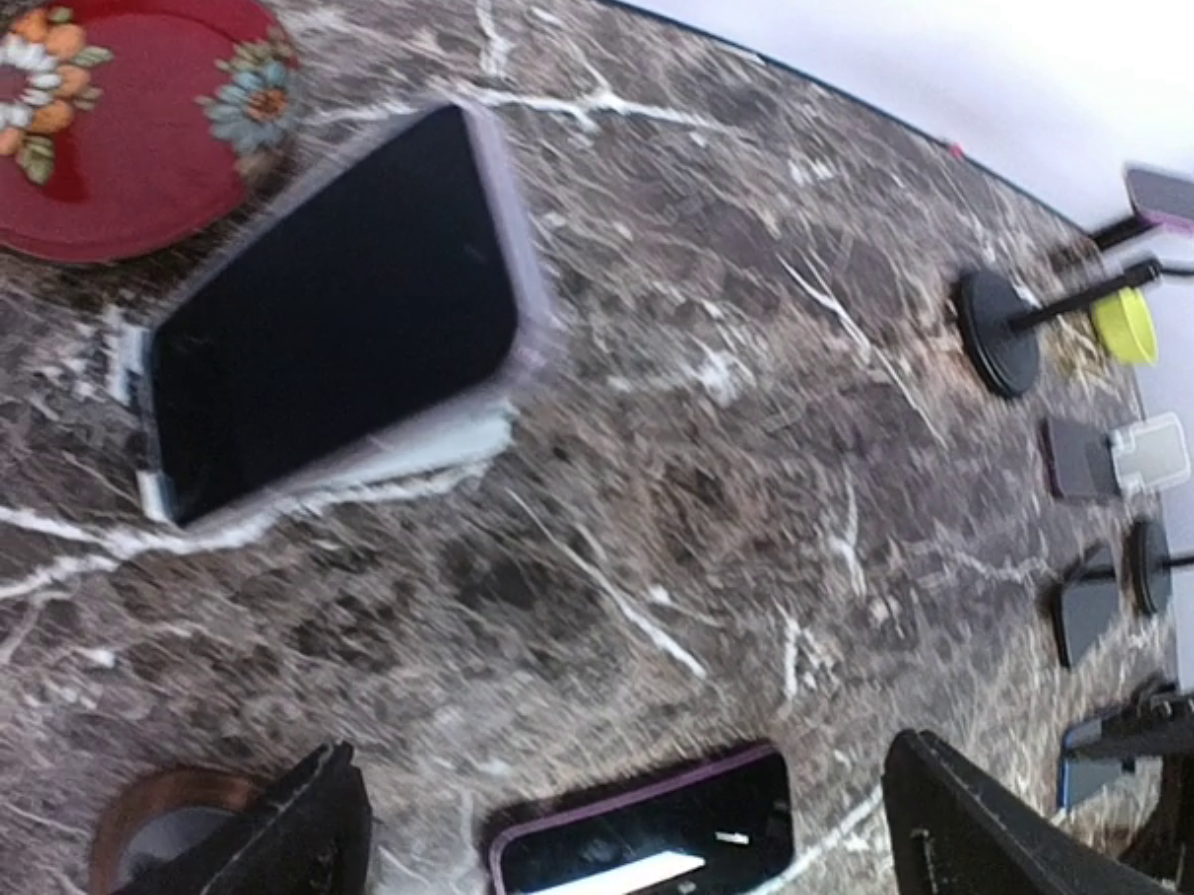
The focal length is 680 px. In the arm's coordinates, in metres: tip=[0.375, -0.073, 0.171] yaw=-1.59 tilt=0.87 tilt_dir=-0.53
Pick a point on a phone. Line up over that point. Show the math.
Phone: at (706, 830)
Where the gripper would land: (409, 693)
Gap right in the image ≈ 0.126 m
Gap up in the image ≈ -0.068 m
Image right, in the arm's axes = (cos(yaw), sin(yaw)) = (cos(-1.59), sin(-1.59)) = (-0.019, -1.000)
Image up, in the arm's axes = (-sin(yaw), cos(yaw)) = (1.000, -0.019)
Move = gap right × image right + gap up × image up = 0.126 × (-0.019, -1.000) + (-0.068) × (1.000, -0.019) = (-0.070, -0.125) m
Target = tip + move = (0.375, -0.073) + (-0.070, -0.125) = (0.305, -0.198) m
Length of the move = √((-0.070)² + (-0.125)²) = 0.143 m
Lined up already (within 0.02 m)? 0.143 ≥ 0.02, so no
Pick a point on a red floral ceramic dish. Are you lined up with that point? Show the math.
Red floral ceramic dish: at (150, 81)
Where the gripper would land: (409, 693)
Gap right in the image ≈ -0.144 m
Gap up in the image ≈ 0.232 m
Image right, in the arm's axes = (cos(yaw), sin(yaw)) = (cos(-1.59), sin(-1.59)) = (-0.019, -1.000)
Image up, in the arm's axes = (-sin(yaw), cos(yaw)) = (1.000, -0.019)
Move = gap right × image right + gap up × image up = -0.144 × (-0.019, -1.000) + 0.232 × (1.000, -0.019) = (0.235, 0.140) m
Target = tip + move = (0.375, -0.073) + (0.235, 0.140) = (0.610, 0.067) m
Length of the move = √(0.235² + 0.140²) = 0.274 m
Lined up (within 0.02 m)? 0.274 ≥ 0.02, so no
